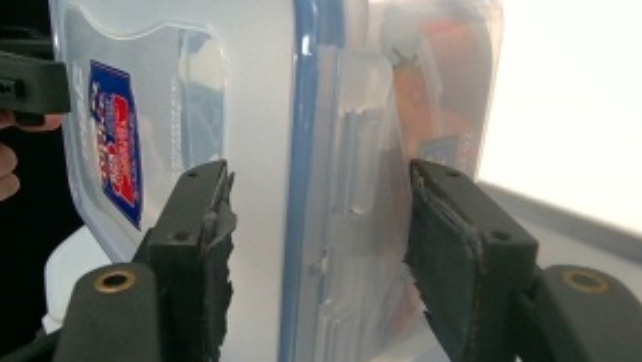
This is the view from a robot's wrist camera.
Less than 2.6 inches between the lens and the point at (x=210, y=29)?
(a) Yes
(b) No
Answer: (b) No
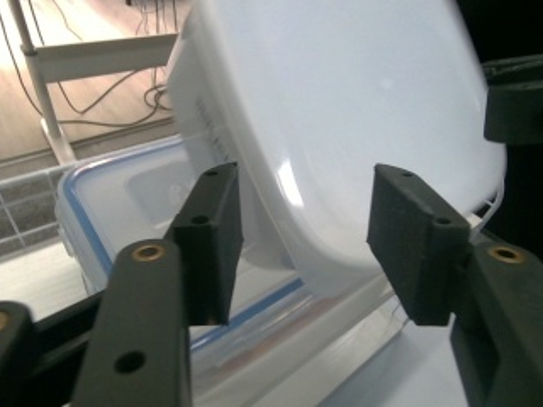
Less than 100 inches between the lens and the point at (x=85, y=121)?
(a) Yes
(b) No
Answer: (a) Yes
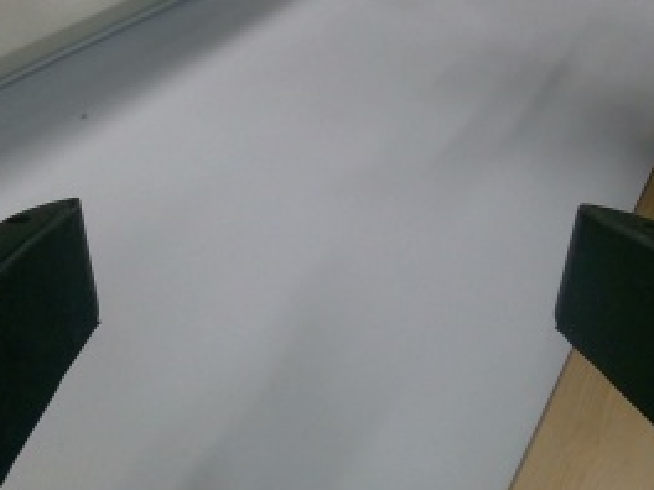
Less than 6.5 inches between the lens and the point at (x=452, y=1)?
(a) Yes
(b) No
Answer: (b) No
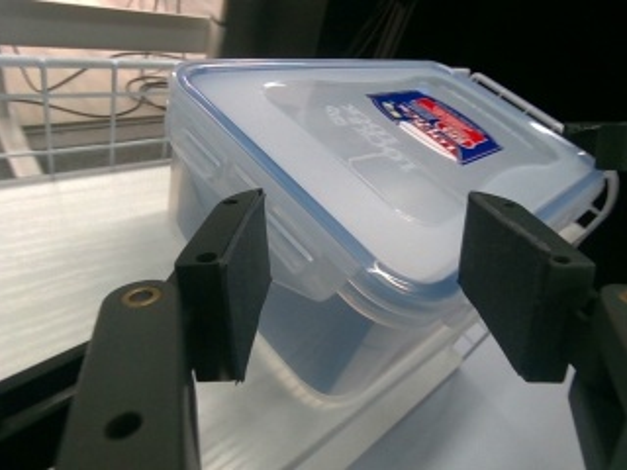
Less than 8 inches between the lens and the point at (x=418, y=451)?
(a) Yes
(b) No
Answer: (b) No
